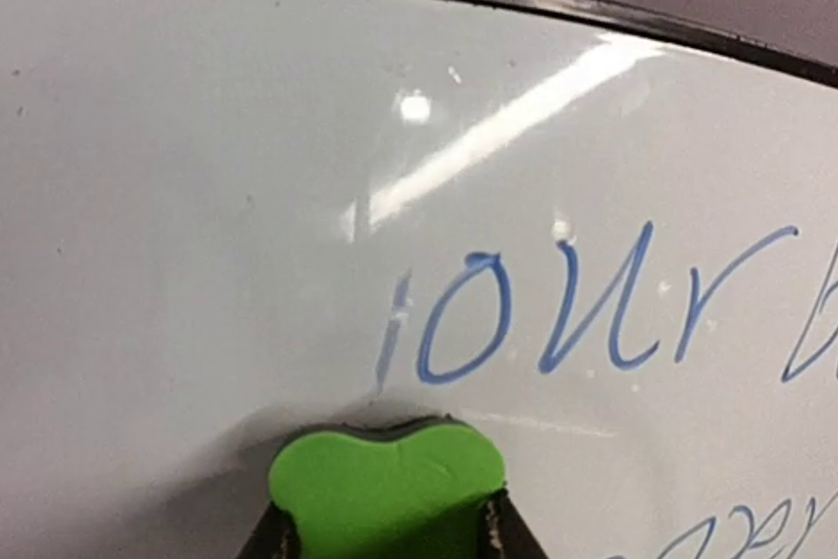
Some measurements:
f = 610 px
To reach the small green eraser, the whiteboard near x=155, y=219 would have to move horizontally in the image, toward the right.
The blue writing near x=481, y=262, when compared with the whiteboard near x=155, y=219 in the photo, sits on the right.
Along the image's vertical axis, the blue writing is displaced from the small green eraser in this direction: up.
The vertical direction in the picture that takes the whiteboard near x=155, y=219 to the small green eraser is down.
